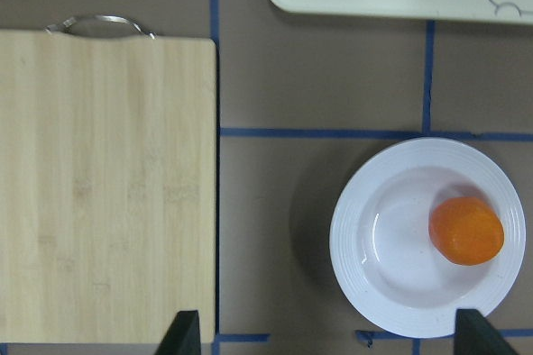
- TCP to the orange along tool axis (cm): 26.3
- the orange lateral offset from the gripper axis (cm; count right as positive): 16.6
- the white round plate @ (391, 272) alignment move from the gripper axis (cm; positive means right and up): (10.5, -9.6)
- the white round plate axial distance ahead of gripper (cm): 31.9
